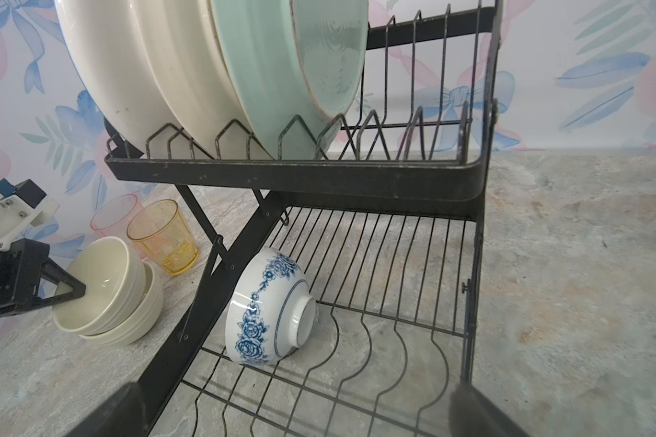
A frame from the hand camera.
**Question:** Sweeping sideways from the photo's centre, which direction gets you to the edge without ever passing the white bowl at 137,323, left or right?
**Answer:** Right.

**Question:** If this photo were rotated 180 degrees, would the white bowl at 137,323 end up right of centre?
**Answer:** Yes.

